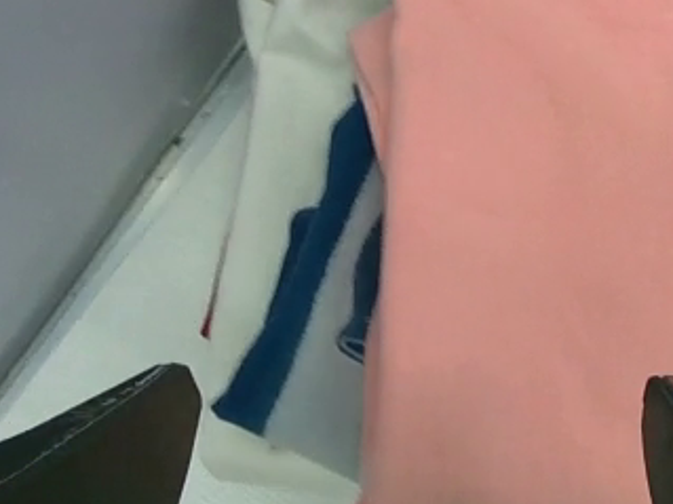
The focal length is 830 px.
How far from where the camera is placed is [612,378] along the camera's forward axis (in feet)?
0.806

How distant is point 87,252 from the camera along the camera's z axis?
401 mm

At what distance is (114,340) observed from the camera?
0.376 meters

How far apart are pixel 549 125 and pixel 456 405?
0.304ft

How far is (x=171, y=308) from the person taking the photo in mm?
378

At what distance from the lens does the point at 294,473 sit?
316 mm

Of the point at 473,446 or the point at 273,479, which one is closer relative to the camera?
the point at 473,446

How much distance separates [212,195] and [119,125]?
0.049 metres

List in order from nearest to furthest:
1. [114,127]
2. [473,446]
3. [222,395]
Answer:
[473,446] < [222,395] < [114,127]

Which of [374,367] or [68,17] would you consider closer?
[374,367]

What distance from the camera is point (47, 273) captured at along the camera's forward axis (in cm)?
39.0

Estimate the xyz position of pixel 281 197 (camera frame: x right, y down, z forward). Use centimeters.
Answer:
(-1.8, -1.8, 29.1)

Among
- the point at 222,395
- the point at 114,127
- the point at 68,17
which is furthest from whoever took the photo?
the point at 114,127

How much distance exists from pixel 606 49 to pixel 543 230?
0.205 feet

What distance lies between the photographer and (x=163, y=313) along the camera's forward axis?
0.378 meters

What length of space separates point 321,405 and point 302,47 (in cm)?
13.0

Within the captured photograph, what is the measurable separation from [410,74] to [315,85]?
2.06 inches

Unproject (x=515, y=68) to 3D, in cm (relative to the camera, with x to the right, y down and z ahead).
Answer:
(5.7, -5.8, 26.0)

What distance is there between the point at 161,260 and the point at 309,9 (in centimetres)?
13.5

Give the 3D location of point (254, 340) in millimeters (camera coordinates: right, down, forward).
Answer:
(-25, 28, 269)

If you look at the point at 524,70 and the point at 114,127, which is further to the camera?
the point at 114,127

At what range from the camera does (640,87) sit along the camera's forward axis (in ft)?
0.848

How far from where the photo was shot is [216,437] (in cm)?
31.2
